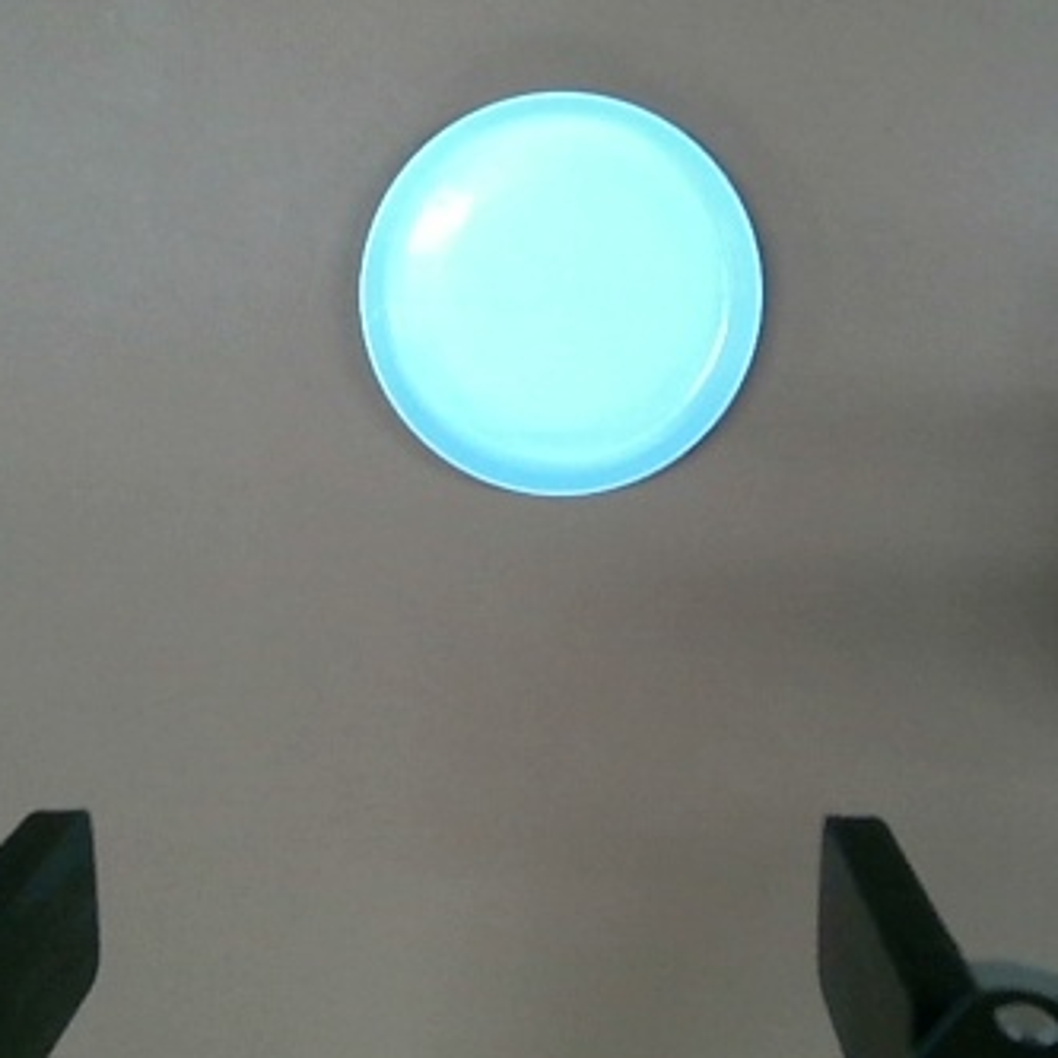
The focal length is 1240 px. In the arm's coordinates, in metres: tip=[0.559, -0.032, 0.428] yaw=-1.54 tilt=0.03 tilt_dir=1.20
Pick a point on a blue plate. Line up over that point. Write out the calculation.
Blue plate: at (563, 281)
Going straight down, the gripper lands at: (537, 485)
Error right in the image: about 0.013 m
Error up in the image: about 0.096 m
Image right, in the arm's axes = (cos(yaw), sin(yaw)) = (cos(-1.54), sin(-1.54)) = (0.031, -1.000)
Image up, in the arm's axes = (-sin(yaw), cos(yaw)) = (1.000, 0.031)
Move = error right * image right + error up * image up = 0.013 * (0.031, -1.000) + 0.096 * (1.000, 0.031) = (0.096, -0.010) m
New position = tip + move = (0.559, -0.032) + (0.096, -0.010) = (0.655, -0.042) m
Distance to move = sqrt(0.096^2 + (-0.010)^2) = 0.097 m
Already lined up (within 0.02 m)? 0.097 >= 0.02, so no
